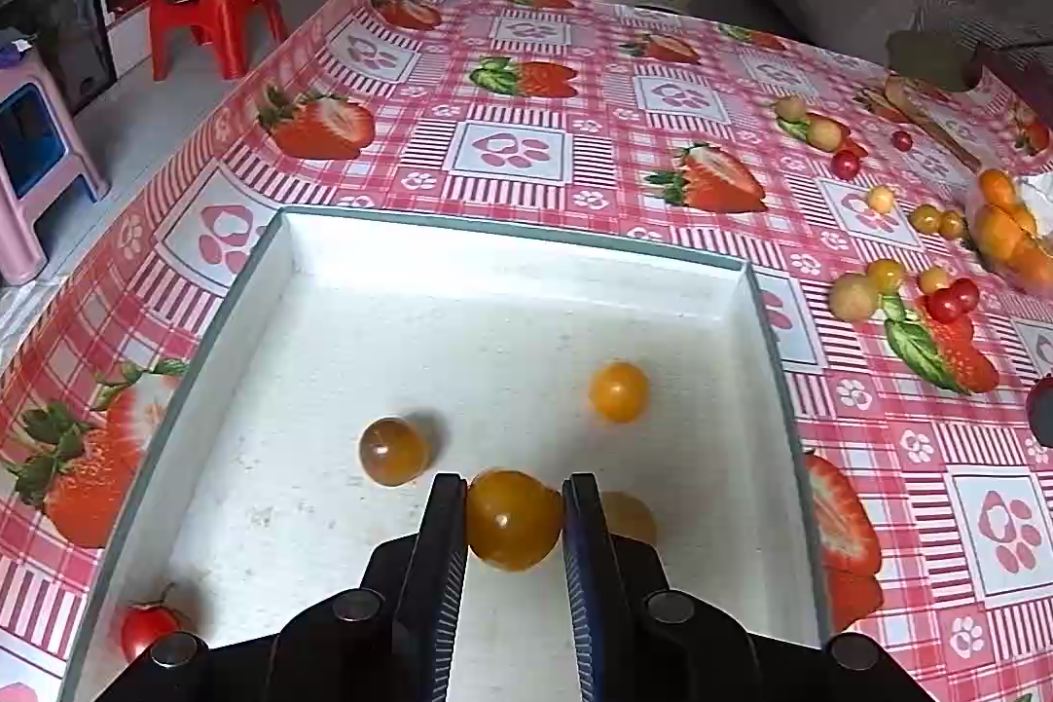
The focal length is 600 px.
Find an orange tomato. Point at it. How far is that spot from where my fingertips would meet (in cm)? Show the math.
Where the fingertips would meet: at (515, 495), depth ≈ 13.1 cm
Orange tomato: at (620, 390), depth ≈ 21.4 cm
Forward = object depth - fingertip depth = 21.4 - 13.1 = 8.3 cm
Right of the fingertips ≈ 3.8 cm
Down from the fingertips ≈ -1.6 cm
Total distance = sqrt(forward^2 + right^2 + down^2) = sqrt(8.3^2 + 3.8^2 + (-1.6)^2) = 9.3 cm
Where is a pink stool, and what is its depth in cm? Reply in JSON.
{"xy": [10, 205], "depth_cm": 89.8}
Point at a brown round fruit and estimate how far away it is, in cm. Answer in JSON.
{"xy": [512, 513], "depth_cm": 11.2}
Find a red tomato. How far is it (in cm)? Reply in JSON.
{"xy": [145, 623], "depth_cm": 13.5}
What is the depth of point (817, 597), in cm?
15.0
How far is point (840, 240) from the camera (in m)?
0.333
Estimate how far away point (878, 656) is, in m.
0.061
